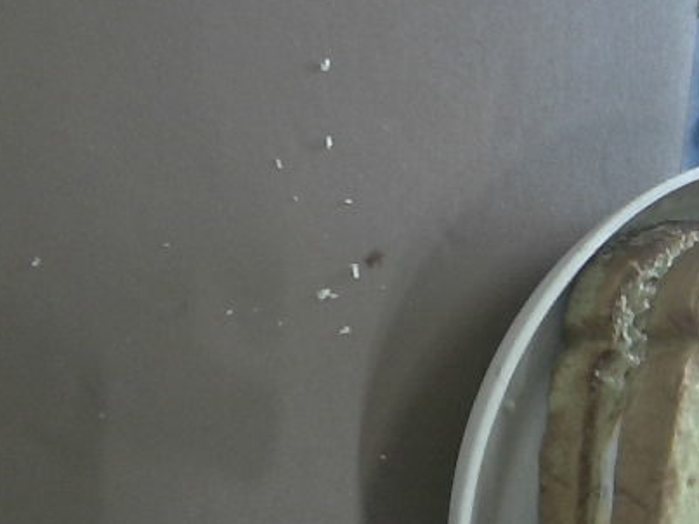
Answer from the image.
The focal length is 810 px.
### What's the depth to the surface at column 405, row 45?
18.1 cm

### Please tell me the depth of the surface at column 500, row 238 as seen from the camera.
19.5 cm

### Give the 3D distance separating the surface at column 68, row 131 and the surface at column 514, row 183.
10.2 cm

